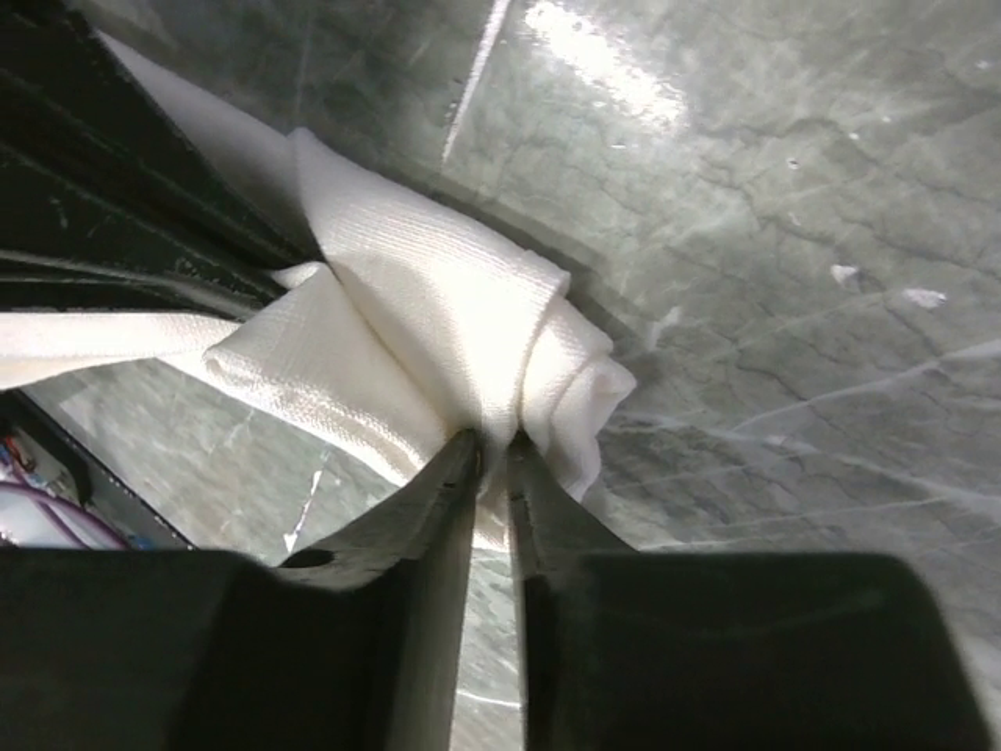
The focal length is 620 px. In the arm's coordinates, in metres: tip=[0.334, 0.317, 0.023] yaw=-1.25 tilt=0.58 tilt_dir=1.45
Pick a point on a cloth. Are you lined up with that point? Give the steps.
Cloth: pixel (432, 329)
Spot straight below the gripper: (508, 428)
Offset right in the image ≈ -0.008 m
Offset up in the image ≈ 0.035 m
Image right, in the arm's axes = (cos(yaw), sin(yaw)) = (cos(-1.25), sin(-1.25)) = (0.315, -0.949)
Image up, in the arm's axes = (-sin(yaw), cos(yaw)) = (0.949, 0.315)
Move = offset right × image right + offset up × image up = -0.008 × (0.315, -0.949) + 0.035 × (0.949, 0.315) = (0.031, 0.019) m
Goal = tip + move = (0.334, 0.317) + (0.031, 0.019) = (0.365, 0.336) m
Length of the move = √(0.031² + 0.019²) = 0.036 m
Lined up (within 0.02 m)? 0.036 ≥ 0.02, so no
